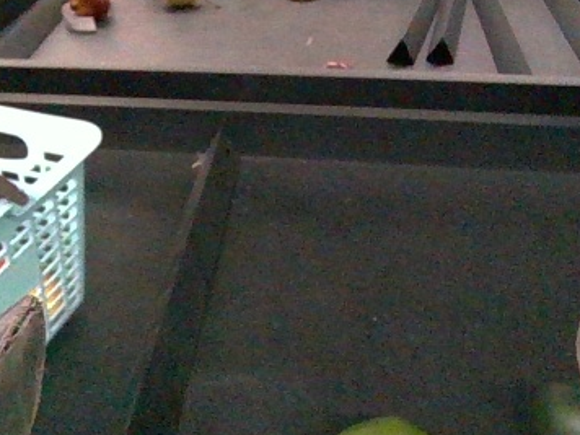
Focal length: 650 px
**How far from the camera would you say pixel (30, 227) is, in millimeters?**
Approx. 483 millimeters

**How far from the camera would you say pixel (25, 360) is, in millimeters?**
Approx. 90 millimeters

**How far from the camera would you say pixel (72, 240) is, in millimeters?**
Approx. 553 millimeters

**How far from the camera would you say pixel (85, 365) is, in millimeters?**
Approx. 592 millimeters

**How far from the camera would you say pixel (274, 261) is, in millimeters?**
Approx. 713 millimeters

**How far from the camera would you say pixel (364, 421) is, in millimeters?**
Approx. 510 millimeters

